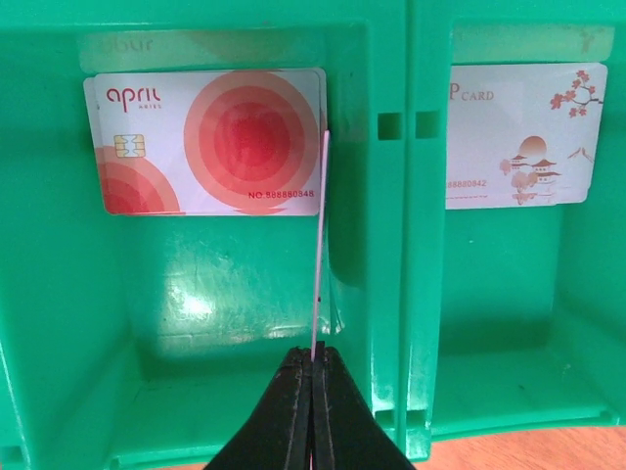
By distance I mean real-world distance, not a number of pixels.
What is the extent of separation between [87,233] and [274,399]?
11.8 centimetres

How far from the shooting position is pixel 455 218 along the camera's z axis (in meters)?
0.188

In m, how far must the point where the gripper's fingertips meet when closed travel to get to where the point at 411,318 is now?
0.034

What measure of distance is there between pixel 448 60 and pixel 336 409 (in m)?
0.085

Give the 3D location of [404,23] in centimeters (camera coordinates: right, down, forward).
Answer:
(2.3, -5.1, 9.4)

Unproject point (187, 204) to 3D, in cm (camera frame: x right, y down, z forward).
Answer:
(-5.0, -1.1, 15.7)

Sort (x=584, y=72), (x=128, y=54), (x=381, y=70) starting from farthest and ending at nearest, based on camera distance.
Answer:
1. (x=584, y=72)
2. (x=128, y=54)
3. (x=381, y=70)

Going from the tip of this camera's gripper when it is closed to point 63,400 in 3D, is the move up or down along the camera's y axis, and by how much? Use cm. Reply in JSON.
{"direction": "down", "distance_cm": 2.3}

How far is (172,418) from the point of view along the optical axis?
17.1cm

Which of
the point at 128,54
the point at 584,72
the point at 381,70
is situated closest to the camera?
the point at 381,70

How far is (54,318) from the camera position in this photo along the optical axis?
125mm

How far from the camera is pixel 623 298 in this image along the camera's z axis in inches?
6.41

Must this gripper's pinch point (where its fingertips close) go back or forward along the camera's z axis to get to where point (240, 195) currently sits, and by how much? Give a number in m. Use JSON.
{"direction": "forward", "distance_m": 0.062}

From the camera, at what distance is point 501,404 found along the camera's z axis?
0.566 ft

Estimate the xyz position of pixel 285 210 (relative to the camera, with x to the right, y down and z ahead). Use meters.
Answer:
(-0.010, -0.009, 0.163)

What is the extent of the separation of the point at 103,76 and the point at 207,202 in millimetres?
60

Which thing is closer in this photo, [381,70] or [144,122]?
[381,70]

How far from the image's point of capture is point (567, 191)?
6.80 inches

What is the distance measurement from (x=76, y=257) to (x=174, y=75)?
0.076m

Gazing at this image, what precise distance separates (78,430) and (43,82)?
0.395 ft

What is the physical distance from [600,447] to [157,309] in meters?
0.275

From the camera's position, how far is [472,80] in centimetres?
15.7

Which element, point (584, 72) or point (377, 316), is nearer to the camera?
point (377, 316)

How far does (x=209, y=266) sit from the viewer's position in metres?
0.183

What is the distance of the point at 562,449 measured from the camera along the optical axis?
23.3 centimetres

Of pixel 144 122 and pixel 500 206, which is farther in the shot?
pixel 500 206

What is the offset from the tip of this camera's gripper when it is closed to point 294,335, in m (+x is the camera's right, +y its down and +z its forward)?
(-0.008, 0.019, 0.100)
